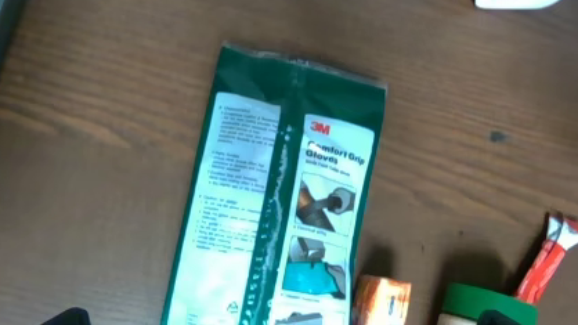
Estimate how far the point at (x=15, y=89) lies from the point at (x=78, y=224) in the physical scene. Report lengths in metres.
0.122 metres.
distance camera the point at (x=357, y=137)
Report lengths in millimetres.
356 millimetres.
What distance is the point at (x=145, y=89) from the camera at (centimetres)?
37.5 centimetres.
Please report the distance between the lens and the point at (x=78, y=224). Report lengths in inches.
13.6 inches.
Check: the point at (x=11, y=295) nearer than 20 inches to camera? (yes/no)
Yes.
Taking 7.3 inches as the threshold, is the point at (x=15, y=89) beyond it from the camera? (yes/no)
Yes.
